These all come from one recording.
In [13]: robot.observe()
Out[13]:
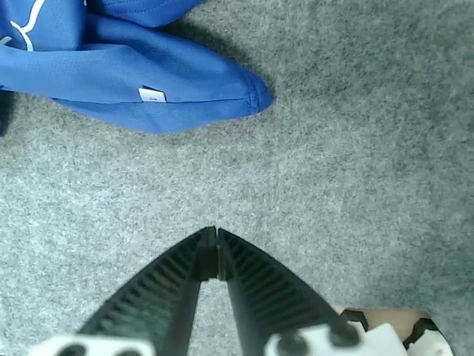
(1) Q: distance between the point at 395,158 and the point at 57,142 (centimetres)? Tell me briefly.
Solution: Somewhere around 23.4 cm.
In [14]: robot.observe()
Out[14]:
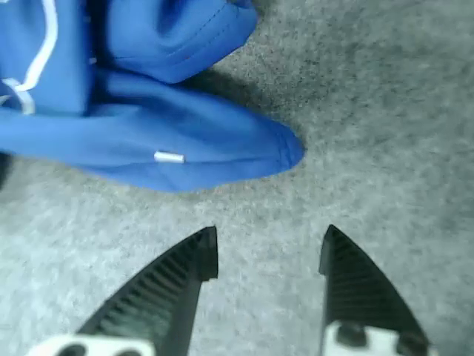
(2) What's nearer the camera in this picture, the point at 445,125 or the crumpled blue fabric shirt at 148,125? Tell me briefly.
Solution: The crumpled blue fabric shirt at 148,125, I think.
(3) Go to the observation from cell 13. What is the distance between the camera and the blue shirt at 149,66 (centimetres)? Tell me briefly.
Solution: 17.8 cm or so.
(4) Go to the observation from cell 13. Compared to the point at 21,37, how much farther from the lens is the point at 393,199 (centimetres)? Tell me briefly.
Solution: It's 4.3 cm deeper.
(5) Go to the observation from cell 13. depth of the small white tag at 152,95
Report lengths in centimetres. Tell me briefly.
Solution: I'd say 19.2 cm.
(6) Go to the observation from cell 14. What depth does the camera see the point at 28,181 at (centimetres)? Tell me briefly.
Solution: Around 21.3 cm.
